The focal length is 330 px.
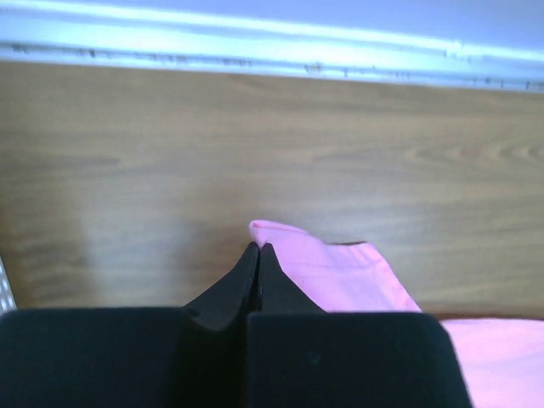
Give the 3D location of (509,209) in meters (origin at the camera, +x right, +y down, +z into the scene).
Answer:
(0.227, 0.001, 0.318)

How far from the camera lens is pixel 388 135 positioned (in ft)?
0.964

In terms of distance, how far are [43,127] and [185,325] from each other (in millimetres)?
260

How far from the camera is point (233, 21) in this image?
10.73 inches

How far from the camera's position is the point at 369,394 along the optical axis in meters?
0.029

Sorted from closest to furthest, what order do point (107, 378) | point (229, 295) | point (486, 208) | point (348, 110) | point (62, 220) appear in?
point (107, 378) → point (229, 295) → point (62, 220) → point (348, 110) → point (486, 208)

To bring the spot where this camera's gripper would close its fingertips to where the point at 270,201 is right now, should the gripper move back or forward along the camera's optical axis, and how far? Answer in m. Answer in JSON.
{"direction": "forward", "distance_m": 0.117}

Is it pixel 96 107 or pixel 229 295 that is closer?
pixel 229 295

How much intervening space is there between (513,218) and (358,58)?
0.213 meters

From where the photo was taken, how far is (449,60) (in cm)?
32.1

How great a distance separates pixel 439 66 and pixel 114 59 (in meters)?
0.289

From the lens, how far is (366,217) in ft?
0.932

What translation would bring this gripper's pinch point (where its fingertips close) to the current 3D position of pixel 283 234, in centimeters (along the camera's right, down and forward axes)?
(1.3, 0.4, 11.2)

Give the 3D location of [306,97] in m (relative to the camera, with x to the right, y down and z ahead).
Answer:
(0.027, -0.094, 0.279)

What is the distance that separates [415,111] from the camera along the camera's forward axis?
301 mm

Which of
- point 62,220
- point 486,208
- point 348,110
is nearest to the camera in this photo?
point 62,220

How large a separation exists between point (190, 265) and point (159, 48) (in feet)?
0.560

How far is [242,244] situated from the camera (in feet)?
0.852

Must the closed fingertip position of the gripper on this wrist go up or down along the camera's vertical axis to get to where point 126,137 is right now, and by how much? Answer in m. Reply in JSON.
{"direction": "up", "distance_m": 0.069}

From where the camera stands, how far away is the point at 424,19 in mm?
289

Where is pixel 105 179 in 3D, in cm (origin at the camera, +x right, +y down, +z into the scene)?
(-12.3, -2.1, 24.1)

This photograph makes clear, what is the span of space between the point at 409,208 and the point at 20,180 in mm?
303

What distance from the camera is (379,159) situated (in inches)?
11.43

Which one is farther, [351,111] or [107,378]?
[351,111]

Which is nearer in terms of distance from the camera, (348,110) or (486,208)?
(348,110)

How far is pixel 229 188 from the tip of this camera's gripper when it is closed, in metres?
0.119

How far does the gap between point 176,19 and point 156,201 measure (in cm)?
14.6
